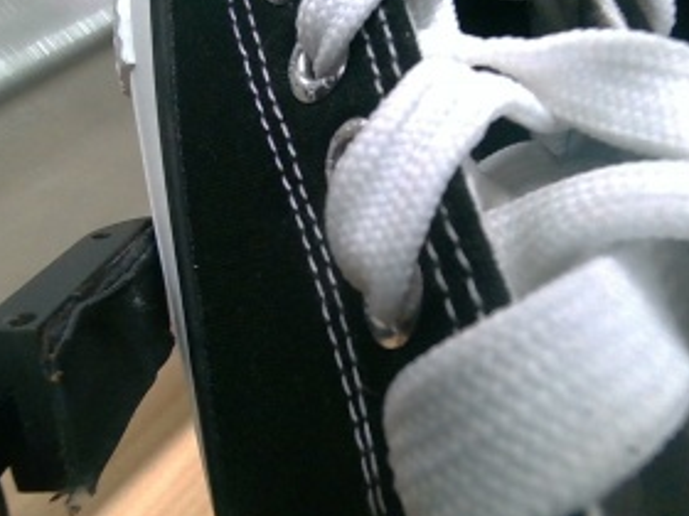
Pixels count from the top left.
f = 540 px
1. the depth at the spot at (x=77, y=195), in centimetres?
32.1 centimetres, roughly.
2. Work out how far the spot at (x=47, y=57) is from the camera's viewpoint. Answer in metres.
About 0.355 metres.
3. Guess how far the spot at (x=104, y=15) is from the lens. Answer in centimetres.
Depth: 37.9 centimetres.
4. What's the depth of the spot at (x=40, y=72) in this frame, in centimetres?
35.0 centimetres, roughly.
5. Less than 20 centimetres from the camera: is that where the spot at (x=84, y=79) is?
nope
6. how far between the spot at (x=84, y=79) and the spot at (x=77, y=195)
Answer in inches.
It comes to 3.5 inches.
